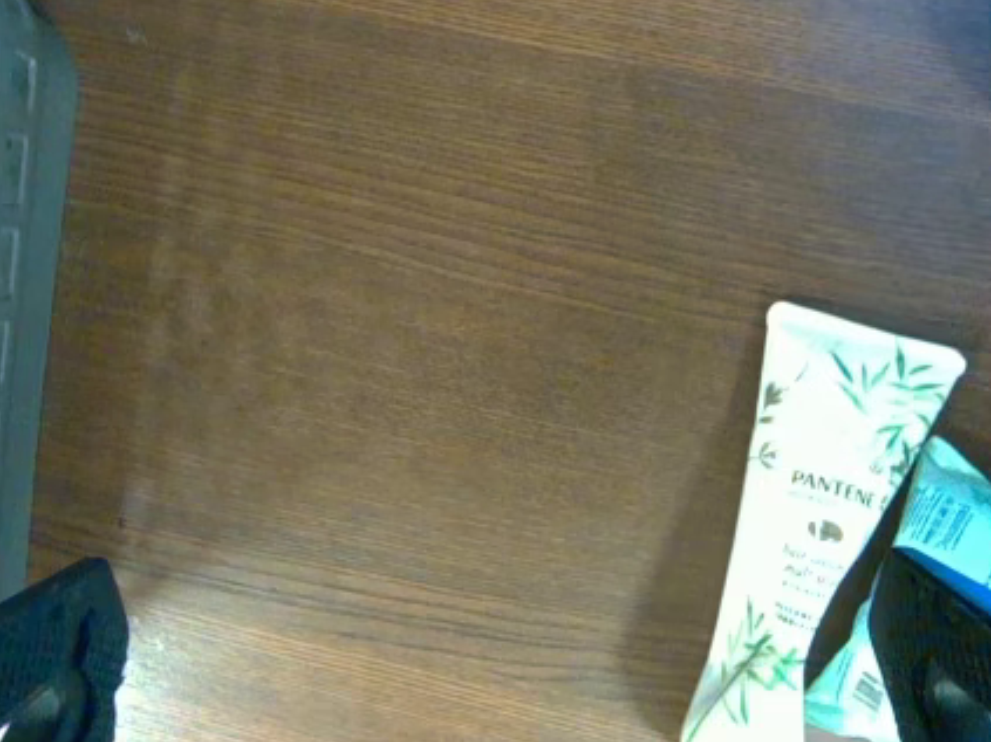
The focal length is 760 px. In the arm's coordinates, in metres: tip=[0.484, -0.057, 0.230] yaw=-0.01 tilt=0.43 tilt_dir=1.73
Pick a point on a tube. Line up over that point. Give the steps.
Tube: pixel (858, 382)
Spot straight below the gripper: (545, 389)
Gap right in the image ≈ 0.122 m
Gap up in the image ≈ 0.007 m
Image right, in the arm's axes = (cos(yaw), sin(yaw)) = (cos(-0.01), sin(-0.01)) = (1.000, -0.010)
Image up, in the arm's axes = (-sin(yaw), cos(yaw)) = (0.010, 1.000)
Move = gap right * image right + gap up * image up = 0.122 * (1.000, -0.010) + 0.007 * (0.010, 1.000) = (0.122, 0.006) m
Target = tip + move = (0.484, -0.057) + (0.122, 0.006) = (0.606, -0.051) m
Distance to move = sqrt(0.122^2 + 0.006^2) = 0.122 m
Already lined up (within 0.02 m)? 0.122 >= 0.02, so no
